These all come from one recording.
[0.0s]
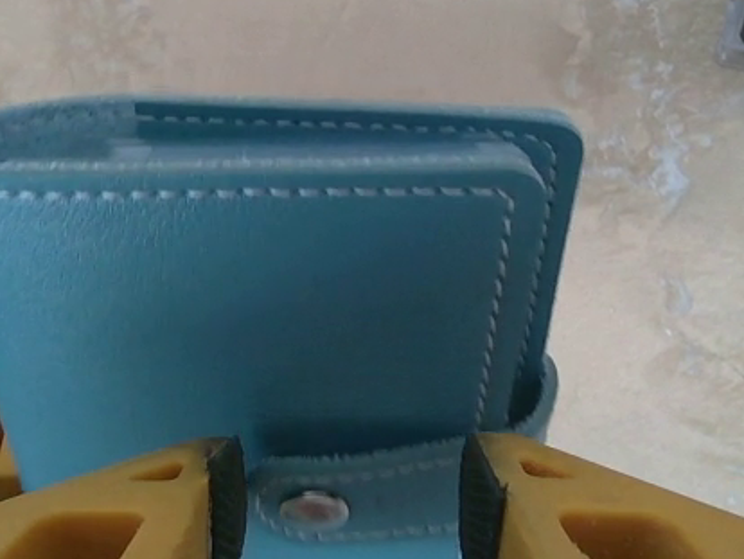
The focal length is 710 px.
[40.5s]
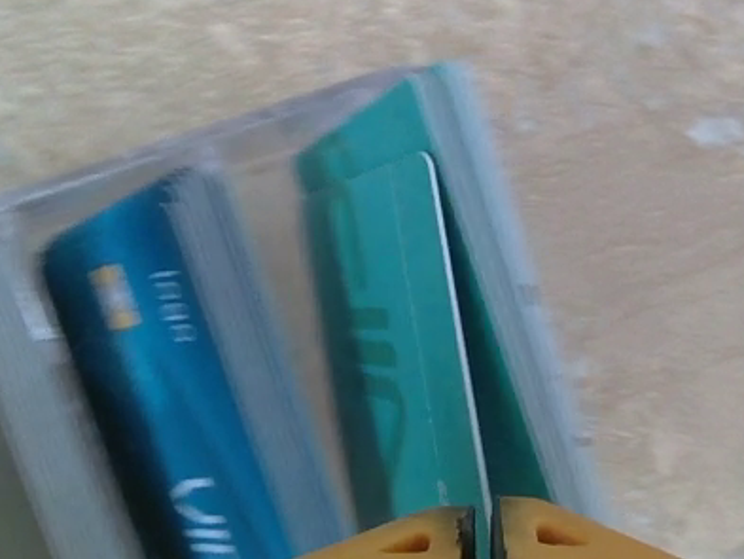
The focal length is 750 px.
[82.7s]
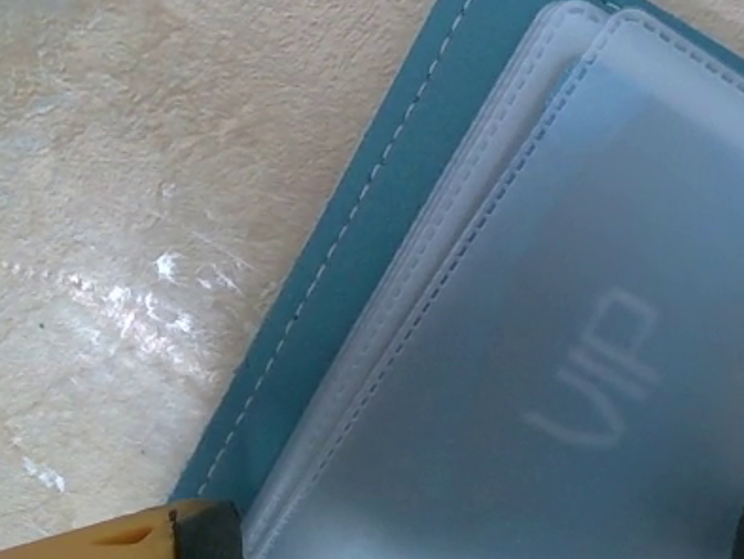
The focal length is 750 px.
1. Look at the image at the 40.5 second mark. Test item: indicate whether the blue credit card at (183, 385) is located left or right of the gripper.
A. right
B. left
B. left
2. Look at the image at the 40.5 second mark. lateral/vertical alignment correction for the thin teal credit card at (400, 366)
left 1.3 centimeters / up 1.1 centimeters
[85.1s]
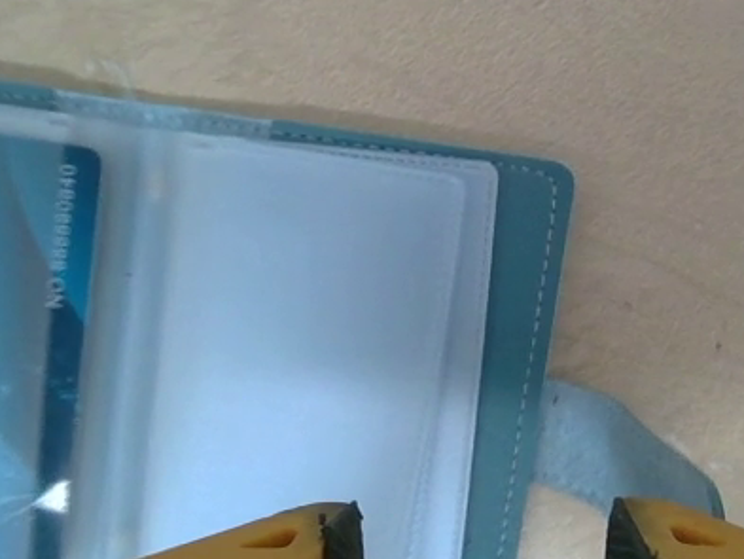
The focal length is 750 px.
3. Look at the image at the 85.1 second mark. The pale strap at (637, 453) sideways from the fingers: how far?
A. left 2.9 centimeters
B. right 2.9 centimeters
B. right 2.9 centimeters
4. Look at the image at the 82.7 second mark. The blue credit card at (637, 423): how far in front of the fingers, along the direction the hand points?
0.8 centimeters
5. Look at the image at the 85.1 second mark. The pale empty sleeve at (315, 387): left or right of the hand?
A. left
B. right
A. left
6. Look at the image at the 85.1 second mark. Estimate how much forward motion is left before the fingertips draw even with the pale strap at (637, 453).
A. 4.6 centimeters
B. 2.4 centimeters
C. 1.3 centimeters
A. 4.6 centimeters
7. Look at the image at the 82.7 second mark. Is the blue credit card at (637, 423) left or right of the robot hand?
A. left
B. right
B. right
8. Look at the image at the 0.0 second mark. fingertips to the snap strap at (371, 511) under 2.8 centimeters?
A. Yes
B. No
A. Yes
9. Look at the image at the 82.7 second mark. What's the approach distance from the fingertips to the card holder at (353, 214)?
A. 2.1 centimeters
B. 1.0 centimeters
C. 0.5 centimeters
A. 2.1 centimeters
